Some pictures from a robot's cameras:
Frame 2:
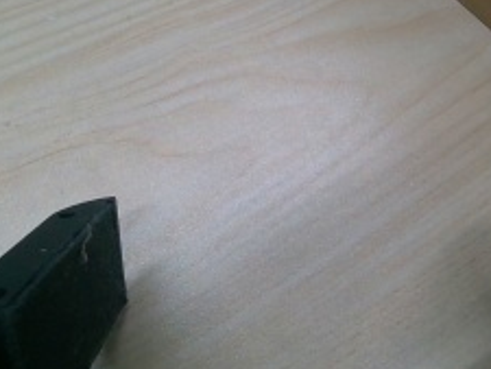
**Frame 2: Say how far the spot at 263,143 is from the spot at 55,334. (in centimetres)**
6.8

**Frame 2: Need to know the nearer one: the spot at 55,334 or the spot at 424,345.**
spot at 55,334

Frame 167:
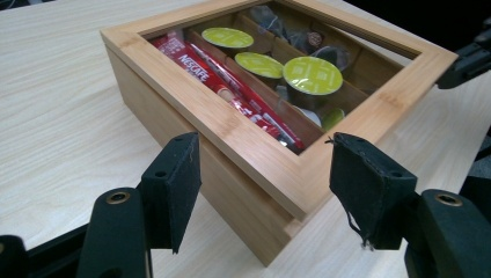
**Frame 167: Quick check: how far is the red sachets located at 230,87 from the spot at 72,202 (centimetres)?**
16.5

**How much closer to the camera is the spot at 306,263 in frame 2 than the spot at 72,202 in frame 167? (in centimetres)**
10.6

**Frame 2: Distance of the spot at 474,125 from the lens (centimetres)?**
11.9

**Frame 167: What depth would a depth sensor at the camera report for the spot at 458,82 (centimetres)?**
24.2

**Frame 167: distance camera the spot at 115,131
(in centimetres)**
26.0

